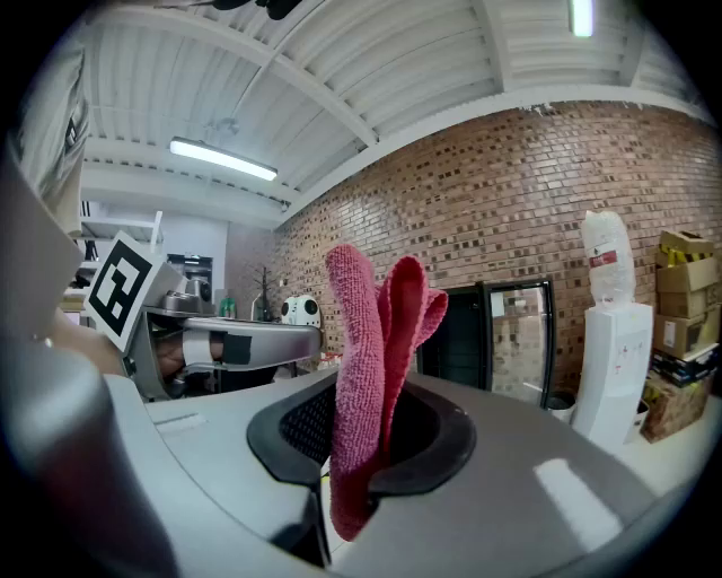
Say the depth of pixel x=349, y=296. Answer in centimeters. 8.4 cm or so.
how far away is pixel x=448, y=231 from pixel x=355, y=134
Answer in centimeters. I'd say 159.3 cm.
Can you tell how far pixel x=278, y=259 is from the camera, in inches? The depth is 108.4 in.
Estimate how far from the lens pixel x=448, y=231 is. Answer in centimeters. Roughly 117.4 cm from the viewpoint.
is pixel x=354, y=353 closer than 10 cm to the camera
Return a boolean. True
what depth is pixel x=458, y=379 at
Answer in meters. About 1.031 m.
